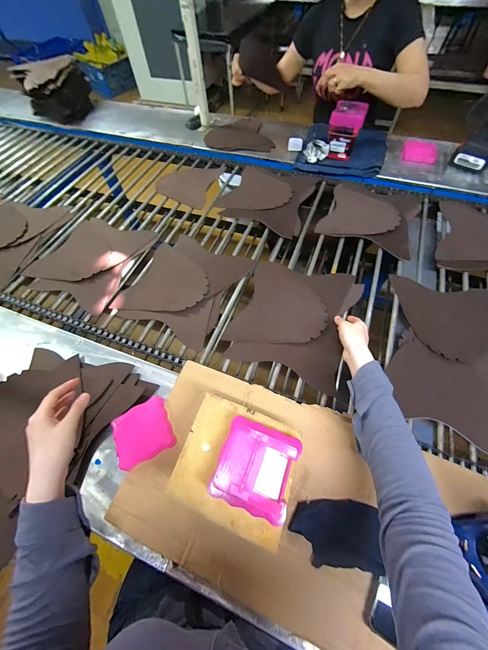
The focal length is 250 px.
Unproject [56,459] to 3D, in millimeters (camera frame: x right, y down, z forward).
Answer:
(-257, 184, 340)

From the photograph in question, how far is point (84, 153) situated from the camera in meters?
1.066

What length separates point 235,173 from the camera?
3.093 feet

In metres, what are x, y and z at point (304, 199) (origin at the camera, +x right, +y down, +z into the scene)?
(0.205, -0.429, 0.846)

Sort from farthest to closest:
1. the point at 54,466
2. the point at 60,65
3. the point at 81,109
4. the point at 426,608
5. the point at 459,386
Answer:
the point at 81,109
the point at 60,65
the point at 459,386
the point at 54,466
the point at 426,608

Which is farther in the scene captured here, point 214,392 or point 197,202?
point 197,202

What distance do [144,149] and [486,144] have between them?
4.053 ft

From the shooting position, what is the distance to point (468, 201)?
0.808m

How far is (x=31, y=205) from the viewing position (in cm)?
86.3

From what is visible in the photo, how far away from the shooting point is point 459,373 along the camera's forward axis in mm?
531

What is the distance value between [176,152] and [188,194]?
29.0 centimetres

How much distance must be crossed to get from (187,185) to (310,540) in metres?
1.061

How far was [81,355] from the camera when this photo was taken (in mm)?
593

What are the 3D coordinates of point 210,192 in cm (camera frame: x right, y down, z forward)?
(-11.9, -47.4, 89.0)

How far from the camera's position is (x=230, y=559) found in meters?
0.395

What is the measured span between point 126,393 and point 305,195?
32.33 inches

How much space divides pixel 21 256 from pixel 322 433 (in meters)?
0.982

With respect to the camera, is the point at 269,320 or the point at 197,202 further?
the point at 197,202

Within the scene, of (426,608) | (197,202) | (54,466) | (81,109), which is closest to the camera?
(426,608)

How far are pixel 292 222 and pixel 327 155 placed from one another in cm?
34.6

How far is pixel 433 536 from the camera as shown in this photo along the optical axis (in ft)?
0.903

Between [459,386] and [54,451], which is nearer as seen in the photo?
[54,451]

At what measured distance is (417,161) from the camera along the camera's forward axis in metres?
0.889
